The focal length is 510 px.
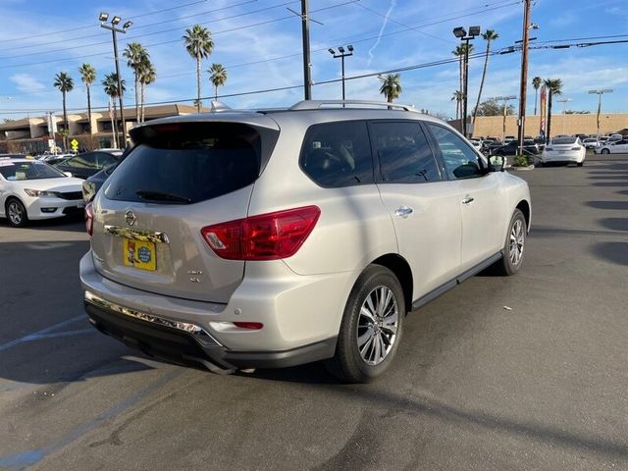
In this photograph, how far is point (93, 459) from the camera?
9.23ft

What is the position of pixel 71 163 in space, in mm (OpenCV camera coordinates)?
(-7062, -2097, 14953)

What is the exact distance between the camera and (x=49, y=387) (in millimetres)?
3684

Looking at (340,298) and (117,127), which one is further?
(117,127)

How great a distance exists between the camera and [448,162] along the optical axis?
4.60 m

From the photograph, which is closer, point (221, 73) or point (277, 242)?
point (277, 242)

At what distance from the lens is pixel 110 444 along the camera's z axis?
2949mm

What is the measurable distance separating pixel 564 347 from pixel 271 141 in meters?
2.84

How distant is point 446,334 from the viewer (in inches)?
173

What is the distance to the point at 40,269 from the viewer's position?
23.4 ft

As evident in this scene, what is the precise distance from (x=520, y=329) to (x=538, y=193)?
11.0 m

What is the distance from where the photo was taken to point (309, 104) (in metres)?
3.63

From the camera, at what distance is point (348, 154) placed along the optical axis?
3465 mm

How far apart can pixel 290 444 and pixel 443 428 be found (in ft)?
2.92

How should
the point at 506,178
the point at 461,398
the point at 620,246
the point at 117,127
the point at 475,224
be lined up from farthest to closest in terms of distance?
the point at 117,127, the point at 620,246, the point at 506,178, the point at 475,224, the point at 461,398

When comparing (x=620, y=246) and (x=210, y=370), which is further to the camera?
(x=620, y=246)

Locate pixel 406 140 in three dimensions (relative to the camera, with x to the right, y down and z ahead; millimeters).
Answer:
(742, -758, 4117)

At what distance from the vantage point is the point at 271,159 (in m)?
2.94

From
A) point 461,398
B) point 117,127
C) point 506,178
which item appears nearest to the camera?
point 461,398

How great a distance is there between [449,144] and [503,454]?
2.88 metres

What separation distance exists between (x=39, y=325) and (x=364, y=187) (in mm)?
3508

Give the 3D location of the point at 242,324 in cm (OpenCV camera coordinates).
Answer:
(-39, 48, 280)

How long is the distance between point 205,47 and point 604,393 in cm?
4860
